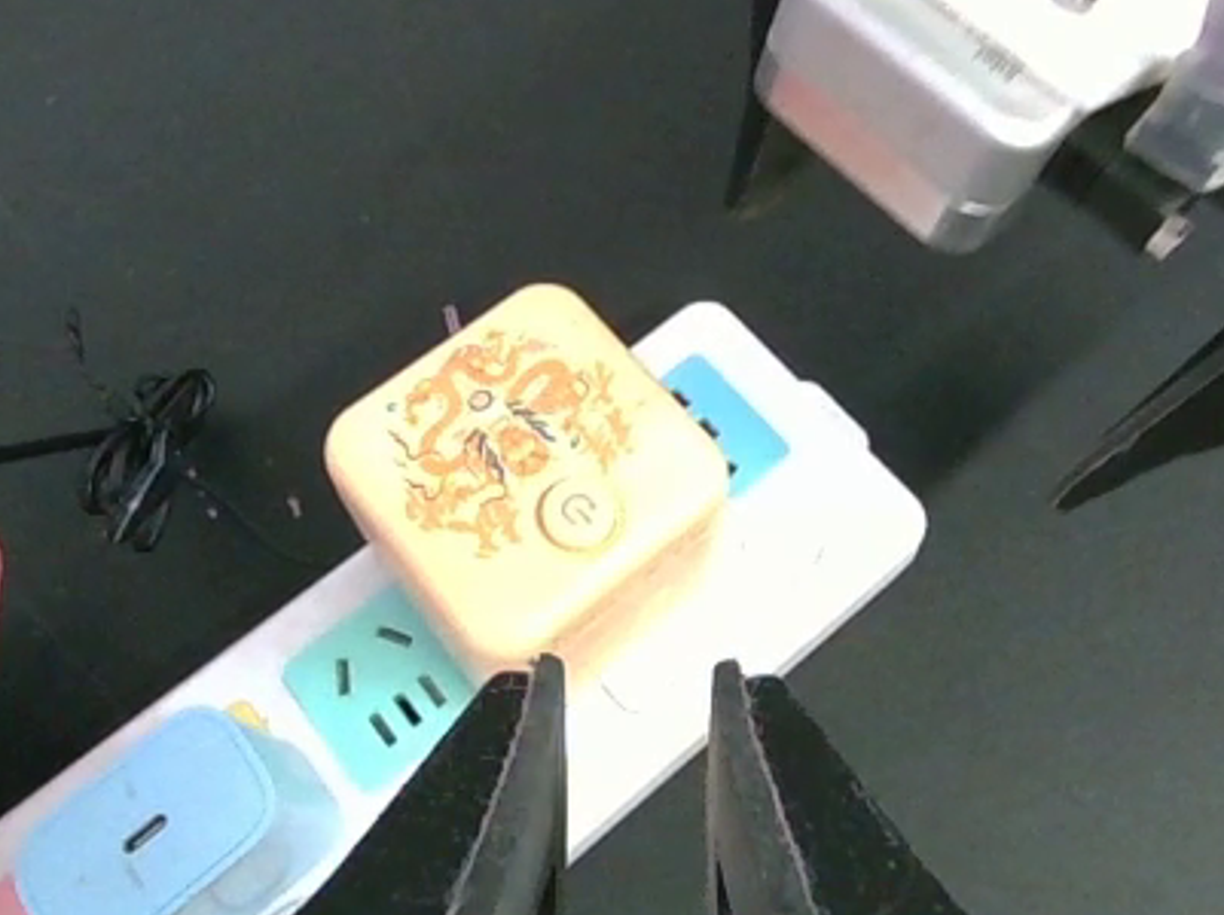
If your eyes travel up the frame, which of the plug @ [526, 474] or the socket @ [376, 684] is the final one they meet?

the plug

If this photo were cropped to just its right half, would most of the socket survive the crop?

no

